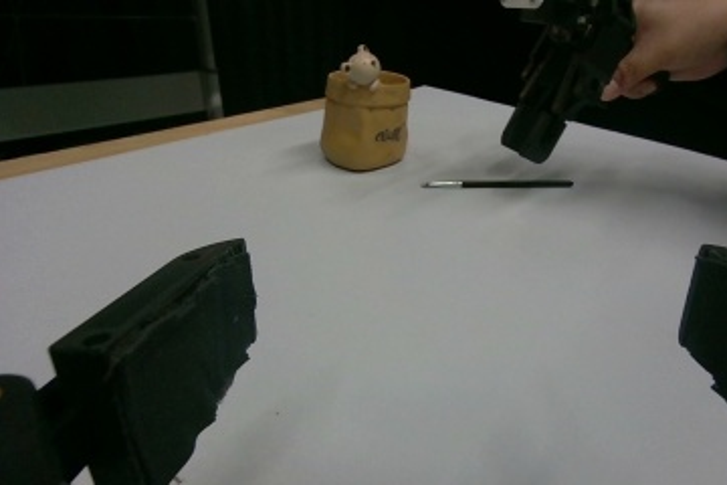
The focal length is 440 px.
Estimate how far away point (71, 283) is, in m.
0.240
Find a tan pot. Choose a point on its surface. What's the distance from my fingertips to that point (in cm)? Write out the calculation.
Where the fingertips would meet: at (463, 271), depth ~ 11.4 cm
Tan pot: at (364, 124), depth ~ 38.5 cm
Forward = object depth - fingertip depth = 38.5 - 11.4 = 27.1 cm
Right of the fingertips ~ -6.4 cm
Down from the fingertips ~ -11.2 cm
Distance = sqrt(forward**2 + right**2 + down**2) = sqrt(27.1**2 + (-6.4)**2 + (-11.2)**2) = 30.0 cm
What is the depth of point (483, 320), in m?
0.247
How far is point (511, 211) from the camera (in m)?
0.370
